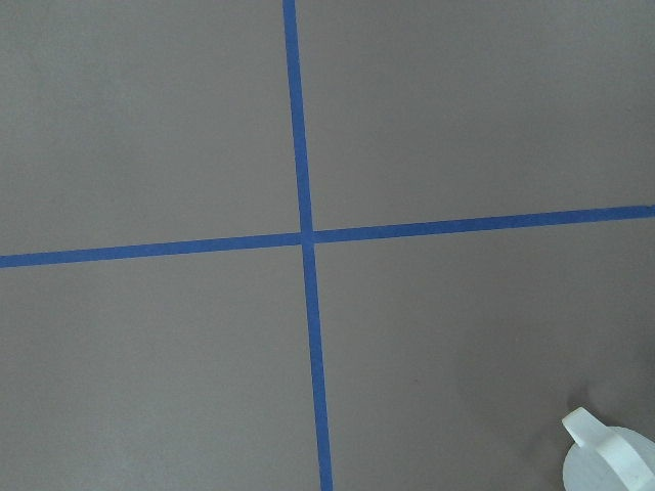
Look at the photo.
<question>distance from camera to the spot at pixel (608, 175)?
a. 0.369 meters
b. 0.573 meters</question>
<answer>a.</answer>
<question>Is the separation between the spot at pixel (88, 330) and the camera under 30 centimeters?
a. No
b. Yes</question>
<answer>a.</answer>
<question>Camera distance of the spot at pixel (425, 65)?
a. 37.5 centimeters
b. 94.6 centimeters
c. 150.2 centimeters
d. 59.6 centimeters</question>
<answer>a.</answer>
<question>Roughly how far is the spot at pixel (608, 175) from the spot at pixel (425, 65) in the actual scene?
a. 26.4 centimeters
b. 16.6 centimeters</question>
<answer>b.</answer>
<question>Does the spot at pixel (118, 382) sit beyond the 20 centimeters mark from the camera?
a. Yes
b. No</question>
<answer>a.</answer>
